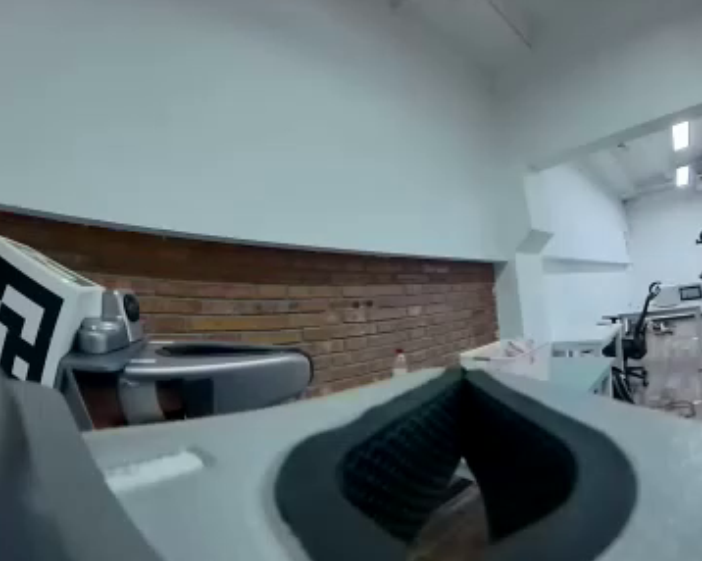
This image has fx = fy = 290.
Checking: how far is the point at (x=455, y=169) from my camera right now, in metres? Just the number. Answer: 1.656
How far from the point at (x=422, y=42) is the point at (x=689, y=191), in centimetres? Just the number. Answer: 573.1
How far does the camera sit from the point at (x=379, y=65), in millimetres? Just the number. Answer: 1394
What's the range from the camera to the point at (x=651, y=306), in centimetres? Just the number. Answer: 221.8
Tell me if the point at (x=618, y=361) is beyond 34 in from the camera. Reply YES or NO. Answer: YES.
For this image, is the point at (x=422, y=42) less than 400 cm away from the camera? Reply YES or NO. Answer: YES.
